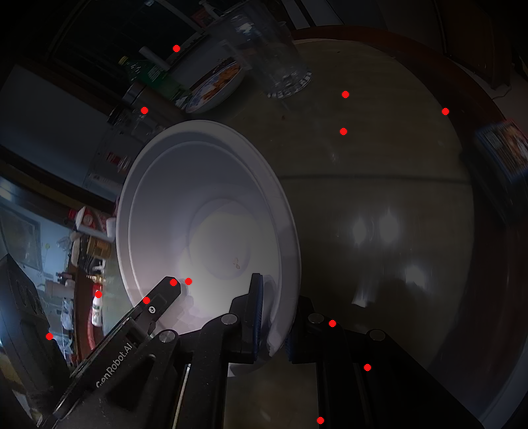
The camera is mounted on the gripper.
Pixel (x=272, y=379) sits 16.4cm from the camera.
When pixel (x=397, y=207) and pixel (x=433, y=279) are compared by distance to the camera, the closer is pixel (x=433, y=279).
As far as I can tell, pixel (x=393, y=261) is 14.6cm from the camera.
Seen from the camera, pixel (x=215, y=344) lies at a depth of 6.2cm.
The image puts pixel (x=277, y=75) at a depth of 21.6cm.
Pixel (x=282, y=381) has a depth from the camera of 15.8cm.
